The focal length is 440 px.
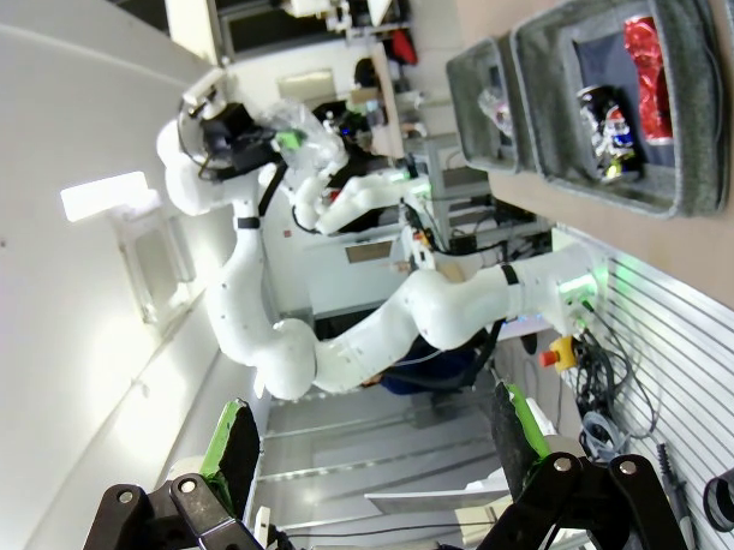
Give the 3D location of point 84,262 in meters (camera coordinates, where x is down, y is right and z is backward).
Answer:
(-0.079, -1.538, -2.061)

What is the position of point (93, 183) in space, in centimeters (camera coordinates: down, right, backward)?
(-55.9, -162.4, -223.0)

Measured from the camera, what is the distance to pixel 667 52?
26.0 centimetres

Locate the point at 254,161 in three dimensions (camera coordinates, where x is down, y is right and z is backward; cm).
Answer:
(-16.7, -16.5, -61.8)

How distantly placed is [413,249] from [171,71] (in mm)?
2829

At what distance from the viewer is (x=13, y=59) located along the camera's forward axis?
1.49 meters

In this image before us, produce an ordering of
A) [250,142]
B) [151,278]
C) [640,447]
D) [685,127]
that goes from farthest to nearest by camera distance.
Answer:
[151,278], [640,447], [250,142], [685,127]

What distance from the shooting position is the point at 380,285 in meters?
5.17

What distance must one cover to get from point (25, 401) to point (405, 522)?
2869 mm

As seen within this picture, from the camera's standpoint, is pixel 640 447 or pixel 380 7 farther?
pixel 380 7

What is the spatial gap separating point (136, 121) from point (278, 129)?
9.545 ft

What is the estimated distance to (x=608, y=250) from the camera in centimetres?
76.9

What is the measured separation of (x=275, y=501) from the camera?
3335 mm

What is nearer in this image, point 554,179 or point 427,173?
point 554,179

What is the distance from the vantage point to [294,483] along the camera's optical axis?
351.4 centimetres

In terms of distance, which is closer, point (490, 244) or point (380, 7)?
point (380, 7)

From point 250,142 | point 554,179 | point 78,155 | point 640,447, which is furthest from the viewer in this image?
point 78,155

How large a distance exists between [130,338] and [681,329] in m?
2.65

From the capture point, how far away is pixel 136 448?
83.30 inches

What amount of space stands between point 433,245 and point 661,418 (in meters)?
1.89

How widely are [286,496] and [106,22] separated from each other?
4030mm

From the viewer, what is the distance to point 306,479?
3555 millimetres

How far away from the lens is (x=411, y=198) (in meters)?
2.44
